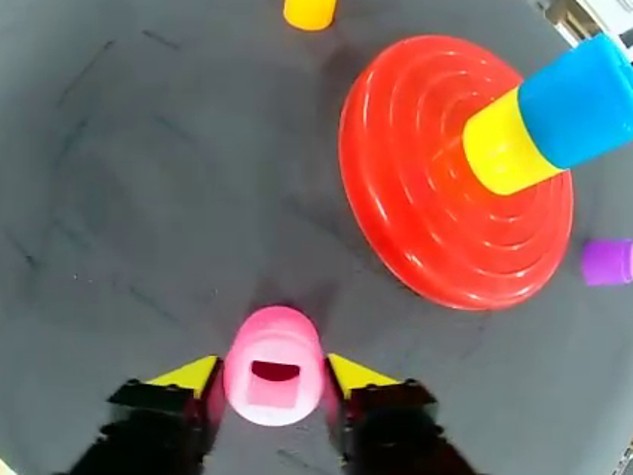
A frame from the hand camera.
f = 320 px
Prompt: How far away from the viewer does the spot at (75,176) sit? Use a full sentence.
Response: From the lens, the spot at (75,176) is about 136mm away.

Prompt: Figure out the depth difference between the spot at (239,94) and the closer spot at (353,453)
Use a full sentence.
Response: The front-to-back separation from the spot at (353,453) back to the spot at (239,94) is 86mm.

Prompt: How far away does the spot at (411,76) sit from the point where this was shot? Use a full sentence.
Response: The distance between the lens and the spot at (411,76) is 145mm.

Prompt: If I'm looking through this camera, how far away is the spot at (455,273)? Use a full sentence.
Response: Measured from the camera, the spot at (455,273) is 138mm away.

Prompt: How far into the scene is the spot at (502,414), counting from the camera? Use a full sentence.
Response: The spot at (502,414) has a depth from the camera of 163mm.

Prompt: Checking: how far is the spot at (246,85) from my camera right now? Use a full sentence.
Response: The camera sees the spot at (246,85) at a depth of 155mm.

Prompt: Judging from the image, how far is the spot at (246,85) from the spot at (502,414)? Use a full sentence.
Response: Going straight from the spot at (246,85) to the spot at (502,414) covers 262mm.

